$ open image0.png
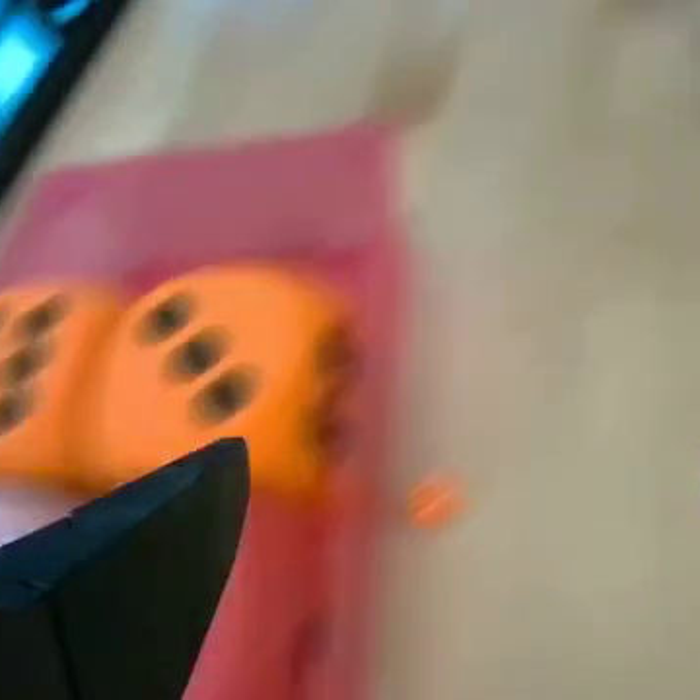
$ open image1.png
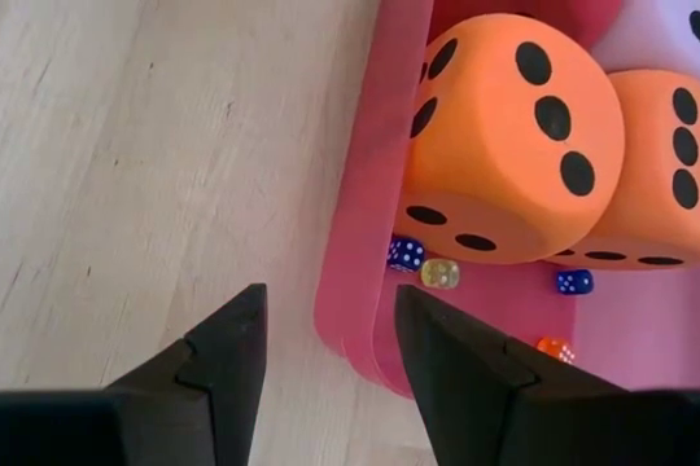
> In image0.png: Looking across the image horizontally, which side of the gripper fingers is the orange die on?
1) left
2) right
1
